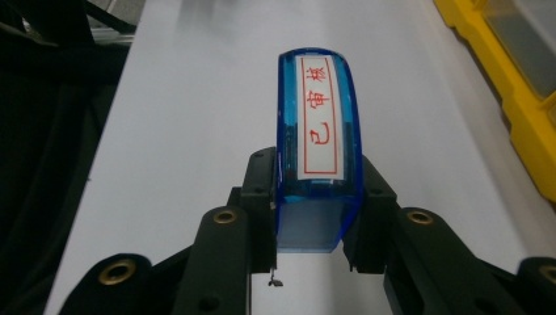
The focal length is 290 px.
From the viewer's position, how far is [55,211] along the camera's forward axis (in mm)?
253

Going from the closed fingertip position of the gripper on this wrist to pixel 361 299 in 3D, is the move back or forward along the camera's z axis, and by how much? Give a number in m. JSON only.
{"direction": "forward", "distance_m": 0.062}

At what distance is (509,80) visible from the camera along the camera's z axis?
0.743ft

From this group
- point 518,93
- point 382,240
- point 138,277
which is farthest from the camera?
point 518,93

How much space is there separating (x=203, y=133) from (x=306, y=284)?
14.3 centimetres

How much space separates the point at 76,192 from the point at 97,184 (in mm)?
69

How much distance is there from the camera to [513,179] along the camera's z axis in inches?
8.20

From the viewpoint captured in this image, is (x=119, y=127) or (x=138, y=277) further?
(x=119, y=127)

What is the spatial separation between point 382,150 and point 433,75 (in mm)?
101

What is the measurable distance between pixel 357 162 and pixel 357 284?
0.134 meters

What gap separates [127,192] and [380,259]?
19.9cm

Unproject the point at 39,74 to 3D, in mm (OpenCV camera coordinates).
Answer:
(-259, -90, 309)

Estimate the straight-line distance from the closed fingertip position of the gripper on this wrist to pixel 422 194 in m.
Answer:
0.136

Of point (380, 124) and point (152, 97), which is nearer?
point (380, 124)

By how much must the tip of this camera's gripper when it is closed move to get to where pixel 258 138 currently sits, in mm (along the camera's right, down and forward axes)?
(-24, -22, 125)

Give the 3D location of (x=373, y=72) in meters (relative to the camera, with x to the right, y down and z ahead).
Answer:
(0.090, -0.080, 0.269)

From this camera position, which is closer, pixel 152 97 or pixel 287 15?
pixel 152 97

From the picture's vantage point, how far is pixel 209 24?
314 millimetres

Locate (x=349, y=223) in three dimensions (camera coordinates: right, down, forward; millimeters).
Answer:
(21, 19, 83)

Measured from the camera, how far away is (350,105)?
0.260 ft

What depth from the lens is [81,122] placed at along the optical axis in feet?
1.002

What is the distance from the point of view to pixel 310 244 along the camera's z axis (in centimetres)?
9.5

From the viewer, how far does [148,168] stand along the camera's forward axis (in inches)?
8.95

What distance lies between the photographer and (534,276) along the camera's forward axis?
5.7 cm

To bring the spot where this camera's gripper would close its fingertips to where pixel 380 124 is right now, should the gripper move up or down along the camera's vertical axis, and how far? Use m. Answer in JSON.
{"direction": "up", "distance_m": 0.034}

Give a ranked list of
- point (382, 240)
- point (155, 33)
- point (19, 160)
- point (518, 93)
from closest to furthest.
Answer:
1. point (382, 240)
2. point (518, 93)
3. point (19, 160)
4. point (155, 33)

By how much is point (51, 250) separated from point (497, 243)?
0.342 meters
